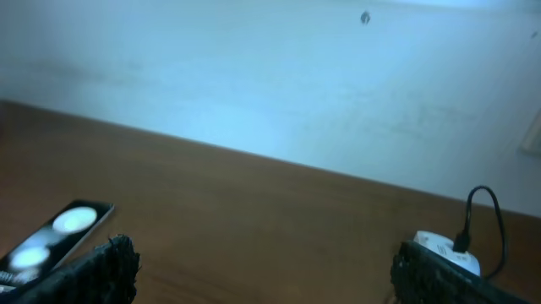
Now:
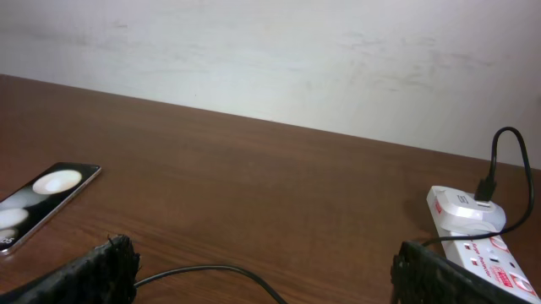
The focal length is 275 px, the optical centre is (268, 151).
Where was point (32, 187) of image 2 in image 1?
[52, 225]
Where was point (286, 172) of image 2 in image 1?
[284, 213]
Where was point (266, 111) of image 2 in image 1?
[267, 149]
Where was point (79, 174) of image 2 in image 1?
[94, 212]
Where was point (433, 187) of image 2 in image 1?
[418, 233]
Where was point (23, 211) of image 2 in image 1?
[45, 250]
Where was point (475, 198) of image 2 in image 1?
[453, 249]
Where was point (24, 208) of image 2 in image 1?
[46, 246]
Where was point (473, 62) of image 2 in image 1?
[457, 114]
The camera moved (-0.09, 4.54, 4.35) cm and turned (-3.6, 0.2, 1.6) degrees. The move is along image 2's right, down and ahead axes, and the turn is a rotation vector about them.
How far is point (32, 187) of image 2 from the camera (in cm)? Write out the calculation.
In image 1: (52, 225)
Lens distortion: small
With the camera's turn undone = (52, 225) rotated by (3.6, -0.2, -1.6) degrees = (56, 213)
Parallax in y = 213 − 187 = 26 px
Pixels from centre = 213 − 151 = 62 px
Depth = (focal length × move down − pixels from centre × move ahead) ÷ parallax = (275 × 4.54 − 62 × 4.35) ÷ 26 = (1248.5 − 269.7) ÷ 26 = 978.8 ÷ 26 = 37.6 cm
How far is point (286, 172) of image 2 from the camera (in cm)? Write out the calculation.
In image 1: (284, 213)
Lens distortion: small
With the camera's turn undone = (284, 213) rotated by (3.6, -0.2, -1.6) degrees = (284, 195)
Parallax in y = 195 − 172 = 23 px
Pixels from centre = 195 − 151 = 44 px
Depth = (focal length × move down − pixels from centre × move ahead) ÷ parallax = (275 × 4.54 − 44 × 4.35) ÷ 23 = (1248.5 − 191.4) ÷ 23 = 1057.1 ÷ 23 = 46.0 cm
